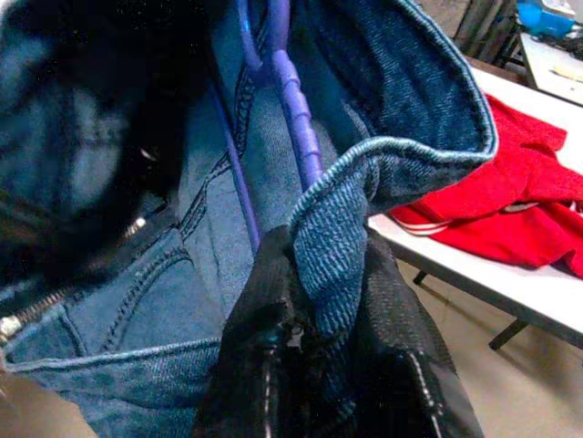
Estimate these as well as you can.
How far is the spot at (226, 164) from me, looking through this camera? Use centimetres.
17.9
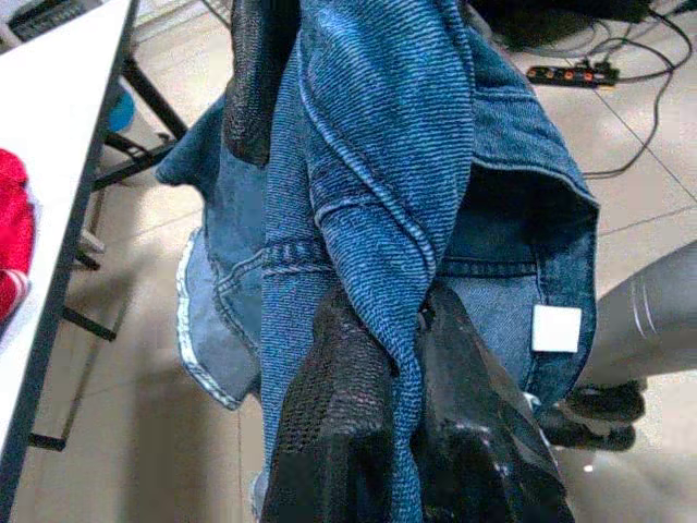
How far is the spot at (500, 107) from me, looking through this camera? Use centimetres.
12.6
